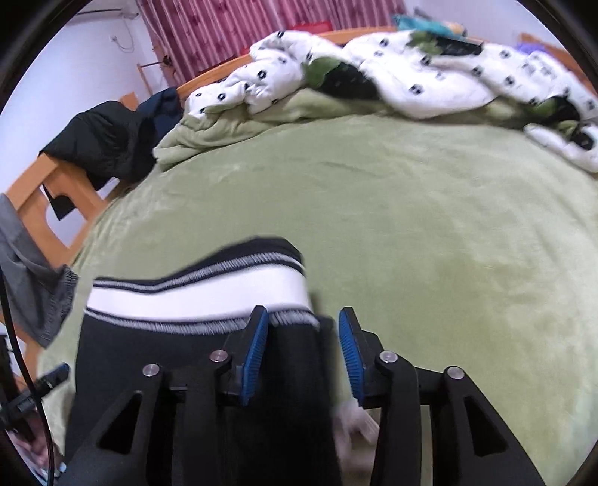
depth at the surface at (258, 116) (centimeters) ... 54.4
camera depth of the surface at (205, 128) (centimeters) ... 55.9
further back: the surface at (297, 449) or the surface at (240, 158) ... surface at (240, 158)
distance camera to the surface at (221, 161) (centimeters) ... 50.6
the surface at (373, 425) depth (centimeters) ... 11.7
the surface at (282, 447) range from camera (centimeters) ... 8.8
3D dist the surface at (205, 128) to the surface at (258, 116) (centimeters) ... 16.6
